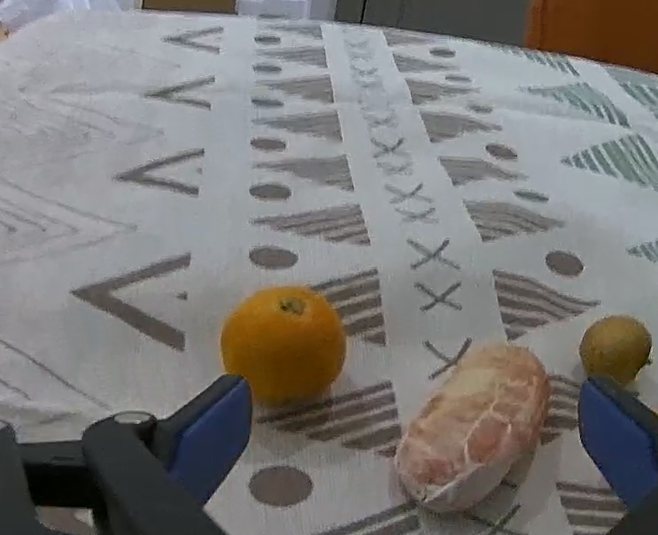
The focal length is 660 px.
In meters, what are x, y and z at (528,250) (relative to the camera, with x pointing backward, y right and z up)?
(-0.275, 0.085, 0.007)

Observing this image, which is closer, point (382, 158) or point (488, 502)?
point (488, 502)

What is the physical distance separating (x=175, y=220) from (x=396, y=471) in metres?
0.138

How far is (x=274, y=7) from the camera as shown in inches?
61.99

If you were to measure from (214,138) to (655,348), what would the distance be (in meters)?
0.228

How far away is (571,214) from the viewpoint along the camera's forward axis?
30.1 centimetres

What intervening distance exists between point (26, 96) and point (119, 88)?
2.22 inches

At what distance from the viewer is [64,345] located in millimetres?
212

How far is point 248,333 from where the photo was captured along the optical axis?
197mm

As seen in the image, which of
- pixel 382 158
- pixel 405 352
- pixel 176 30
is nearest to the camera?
pixel 405 352

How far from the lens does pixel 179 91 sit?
1.192 feet

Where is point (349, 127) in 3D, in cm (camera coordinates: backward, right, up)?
(-34.7, 1.0, 7.5)

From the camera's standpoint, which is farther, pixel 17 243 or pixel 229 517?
pixel 17 243

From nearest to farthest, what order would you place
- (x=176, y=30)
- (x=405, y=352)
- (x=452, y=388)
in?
(x=452, y=388) < (x=405, y=352) < (x=176, y=30)

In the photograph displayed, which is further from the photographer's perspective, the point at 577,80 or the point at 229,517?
the point at 577,80

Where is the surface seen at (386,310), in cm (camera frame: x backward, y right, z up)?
(-24.3, 2.1, -1.6)

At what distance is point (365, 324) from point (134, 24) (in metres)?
0.322

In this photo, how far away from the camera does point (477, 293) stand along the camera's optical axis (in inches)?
9.97

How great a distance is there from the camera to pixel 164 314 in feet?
0.750

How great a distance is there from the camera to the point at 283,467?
0.193 metres

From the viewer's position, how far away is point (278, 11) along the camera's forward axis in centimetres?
157.9

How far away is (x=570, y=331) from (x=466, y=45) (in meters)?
0.297

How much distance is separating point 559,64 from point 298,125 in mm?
242
